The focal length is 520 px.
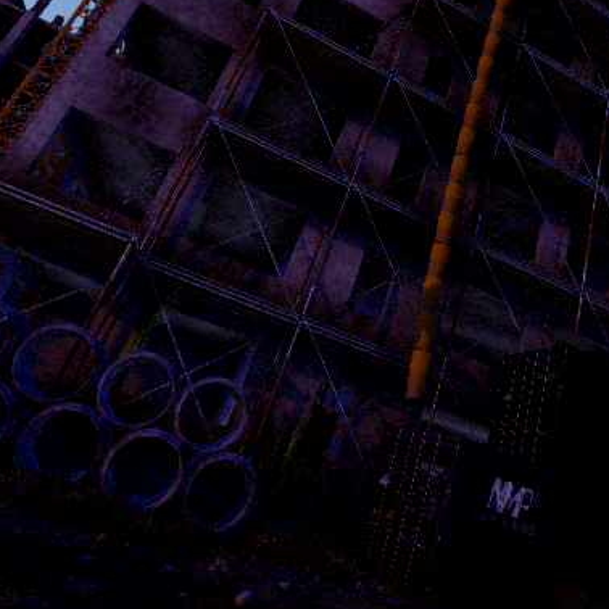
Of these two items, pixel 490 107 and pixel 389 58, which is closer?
pixel 389 58

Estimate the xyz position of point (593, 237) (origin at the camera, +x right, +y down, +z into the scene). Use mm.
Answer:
(10933, -2477, 18073)

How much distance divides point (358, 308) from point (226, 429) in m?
10.5

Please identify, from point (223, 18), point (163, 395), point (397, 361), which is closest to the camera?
point (397, 361)

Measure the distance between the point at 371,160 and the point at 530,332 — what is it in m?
7.70

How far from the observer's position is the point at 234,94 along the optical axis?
15.2 meters

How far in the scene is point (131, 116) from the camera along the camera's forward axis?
47.1ft

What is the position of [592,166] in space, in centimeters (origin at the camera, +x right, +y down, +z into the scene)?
(1272, -603, 2078)

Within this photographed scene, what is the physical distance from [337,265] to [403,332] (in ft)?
9.23

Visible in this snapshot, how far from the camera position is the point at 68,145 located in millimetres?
16741

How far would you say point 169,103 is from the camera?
14.7 meters

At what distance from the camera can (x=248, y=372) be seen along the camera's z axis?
14056mm

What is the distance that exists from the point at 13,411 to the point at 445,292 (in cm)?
1156

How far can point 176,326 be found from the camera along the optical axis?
20280 millimetres

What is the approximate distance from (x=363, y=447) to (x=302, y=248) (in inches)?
225

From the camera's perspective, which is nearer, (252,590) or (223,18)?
(252,590)

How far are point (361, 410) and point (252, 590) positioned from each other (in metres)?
7.98

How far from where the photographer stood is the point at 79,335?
9.46m

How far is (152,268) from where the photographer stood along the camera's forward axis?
12.2 metres

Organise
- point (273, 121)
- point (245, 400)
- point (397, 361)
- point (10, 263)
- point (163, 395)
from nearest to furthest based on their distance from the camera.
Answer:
point (245, 400)
point (397, 361)
point (10, 263)
point (273, 121)
point (163, 395)

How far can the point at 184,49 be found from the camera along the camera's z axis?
17.2m

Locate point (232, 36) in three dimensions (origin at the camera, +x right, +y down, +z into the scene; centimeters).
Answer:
(-221, -833, 1550)

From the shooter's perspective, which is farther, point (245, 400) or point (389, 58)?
point (389, 58)
